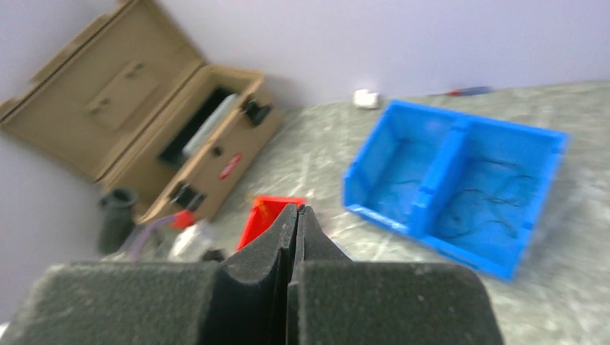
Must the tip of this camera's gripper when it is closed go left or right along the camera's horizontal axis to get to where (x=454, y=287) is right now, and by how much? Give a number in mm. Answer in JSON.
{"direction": "right", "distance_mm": 20}

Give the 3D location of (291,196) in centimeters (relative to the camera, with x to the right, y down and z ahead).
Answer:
(-4.6, 6.2, 75.7)

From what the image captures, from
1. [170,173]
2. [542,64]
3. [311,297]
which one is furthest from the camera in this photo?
[170,173]

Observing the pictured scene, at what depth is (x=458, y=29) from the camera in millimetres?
616

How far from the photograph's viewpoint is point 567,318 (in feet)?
1.48

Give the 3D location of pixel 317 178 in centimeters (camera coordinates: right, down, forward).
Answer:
(1.7, 1.8, 75.7)

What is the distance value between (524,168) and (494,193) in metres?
0.07

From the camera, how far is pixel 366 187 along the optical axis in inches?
25.93

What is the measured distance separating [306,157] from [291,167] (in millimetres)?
45

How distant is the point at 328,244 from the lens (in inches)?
3.61

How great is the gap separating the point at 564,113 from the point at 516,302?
390 mm

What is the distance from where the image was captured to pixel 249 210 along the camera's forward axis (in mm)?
785

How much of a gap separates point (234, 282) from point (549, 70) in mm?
807

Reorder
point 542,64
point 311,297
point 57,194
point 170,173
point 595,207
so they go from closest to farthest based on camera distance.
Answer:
point 311,297 < point 595,207 < point 542,64 < point 57,194 < point 170,173

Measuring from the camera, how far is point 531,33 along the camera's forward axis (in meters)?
0.58

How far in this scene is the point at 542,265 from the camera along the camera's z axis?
495mm

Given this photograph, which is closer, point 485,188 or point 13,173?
point 485,188

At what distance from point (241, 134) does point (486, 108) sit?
57.2cm

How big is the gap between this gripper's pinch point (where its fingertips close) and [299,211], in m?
0.02

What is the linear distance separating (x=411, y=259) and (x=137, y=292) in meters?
0.60

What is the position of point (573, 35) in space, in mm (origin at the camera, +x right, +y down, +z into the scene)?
(483, -249, 566)

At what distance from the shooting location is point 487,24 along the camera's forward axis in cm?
59.2

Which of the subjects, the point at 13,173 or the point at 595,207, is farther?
the point at 13,173

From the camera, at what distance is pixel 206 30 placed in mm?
797

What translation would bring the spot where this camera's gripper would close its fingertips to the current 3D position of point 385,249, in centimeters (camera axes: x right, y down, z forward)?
(15.2, 13.2, 45.5)

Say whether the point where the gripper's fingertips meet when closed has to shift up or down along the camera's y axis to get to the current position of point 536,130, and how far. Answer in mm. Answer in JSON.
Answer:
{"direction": "up", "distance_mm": 84}

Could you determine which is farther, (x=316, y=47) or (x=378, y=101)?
(x=378, y=101)
